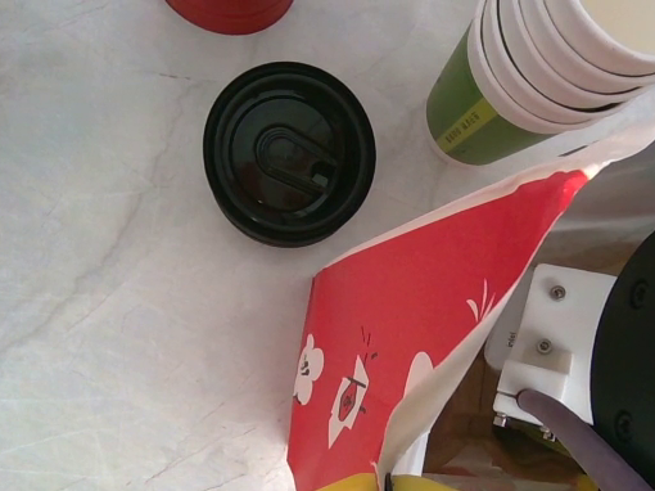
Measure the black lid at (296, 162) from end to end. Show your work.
True size: about 8.9 cm
Opposite edges: (224, 90), (350, 216)
Size in the image = sqrt((350 - 224)^2 + (216 - 90)^2) = 178 px
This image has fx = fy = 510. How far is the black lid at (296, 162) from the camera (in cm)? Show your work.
Distance from the camera = focal length * true size / size in the image = 510 * 8.9 / 178 = 25.5 cm
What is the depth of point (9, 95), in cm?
28.0
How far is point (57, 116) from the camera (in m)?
0.286
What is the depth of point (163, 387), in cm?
29.5
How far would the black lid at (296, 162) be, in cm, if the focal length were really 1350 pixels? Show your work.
Distance from the camera = focal length * true size / size in the image = 1350 * 8.9 / 178 = 67.5 cm
